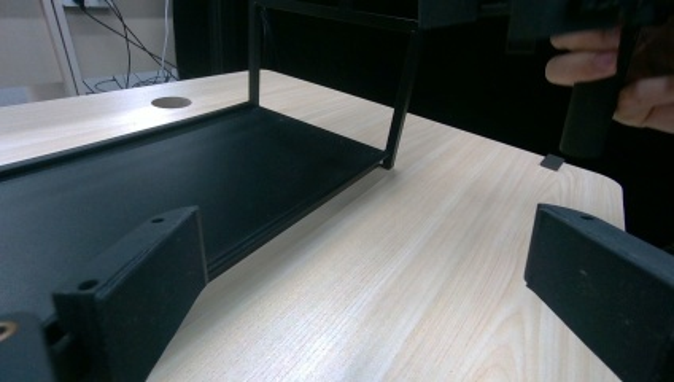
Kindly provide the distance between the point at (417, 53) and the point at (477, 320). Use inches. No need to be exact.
roughly 8 in
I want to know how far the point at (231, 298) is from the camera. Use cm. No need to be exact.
About 18 cm from the camera.
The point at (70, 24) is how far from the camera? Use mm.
Around 1304 mm.
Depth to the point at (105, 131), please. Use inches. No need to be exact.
13 in.
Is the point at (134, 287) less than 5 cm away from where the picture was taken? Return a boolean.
False
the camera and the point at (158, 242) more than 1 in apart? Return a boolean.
True
